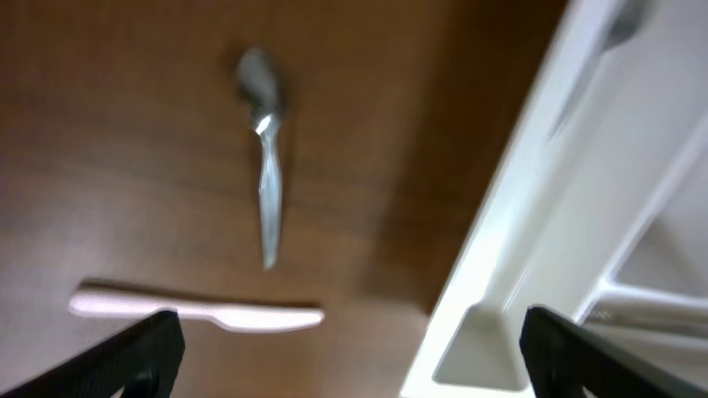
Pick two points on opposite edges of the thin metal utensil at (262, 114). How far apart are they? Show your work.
Physical span ≈ 10.8 cm
Opposite edges: (253, 48), (279, 226)
Span in the image = sqrt((279 - 253)^2 + (226 - 48)^2) = 180 px
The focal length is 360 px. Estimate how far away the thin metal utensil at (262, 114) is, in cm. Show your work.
Depth = focal length * physical span / span in the image = 360 * 10.8 / 180 = 21.6 cm
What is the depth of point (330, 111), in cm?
20.7
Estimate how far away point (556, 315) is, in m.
0.083
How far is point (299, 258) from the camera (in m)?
0.249
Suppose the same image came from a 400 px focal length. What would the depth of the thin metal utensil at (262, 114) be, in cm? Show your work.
Depth = focal length * physical span / span in the image = 400 * 10.8 / 180 = 24.0 cm
